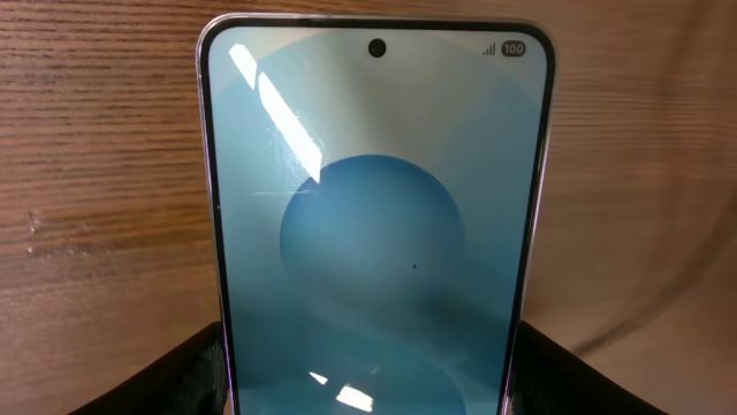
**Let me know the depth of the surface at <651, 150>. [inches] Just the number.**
8.3

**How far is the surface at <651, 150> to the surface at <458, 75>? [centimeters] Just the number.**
20.1

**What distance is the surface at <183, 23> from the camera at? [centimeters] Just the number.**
11.1

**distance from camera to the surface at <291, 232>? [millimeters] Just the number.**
81

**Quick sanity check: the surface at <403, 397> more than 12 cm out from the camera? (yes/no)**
No

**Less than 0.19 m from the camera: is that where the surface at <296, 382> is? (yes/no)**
Yes

